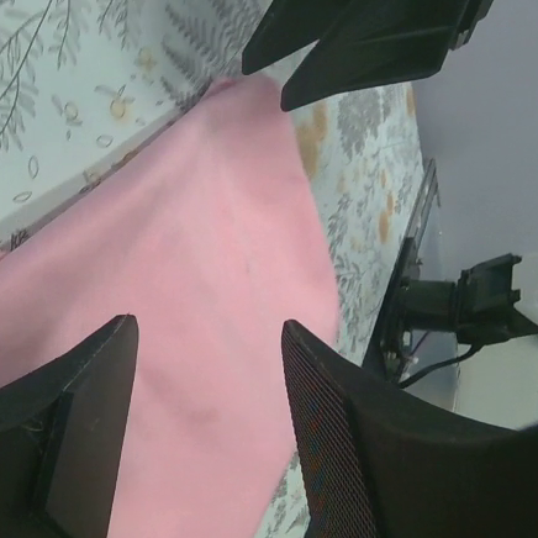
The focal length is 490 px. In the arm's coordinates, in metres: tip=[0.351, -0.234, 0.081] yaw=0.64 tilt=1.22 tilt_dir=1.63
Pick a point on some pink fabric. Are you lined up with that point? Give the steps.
Pink fabric: pixel (201, 242)
Going straight down, the gripper lands at: (88, 319)
Error right in the picture ≈ 0.069 m
Error up in the picture ≈ 0.033 m
Picture right, in the arm's axes = (cos(yaw), sin(yaw)) = (cos(0.64), sin(0.64)) = (0.802, 0.597)
Picture up, in the arm's axes = (-sin(yaw), cos(yaw)) = (-0.597, 0.802)
Move = error right * picture right + error up * picture up = 0.069 * (0.802, 0.597) + 0.033 * (-0.597, 0.802) = (0.036, 0.068) m
Target = tip + move = (0.351, -0.234) + (0.036, 0.068) = (0.387, -0.166) m
Distance to move = sqrt(0.036^2 + 0.068^2) = 0.077 m
Lined up (within 0.02 m)? 0.077 >= 0.02, so no
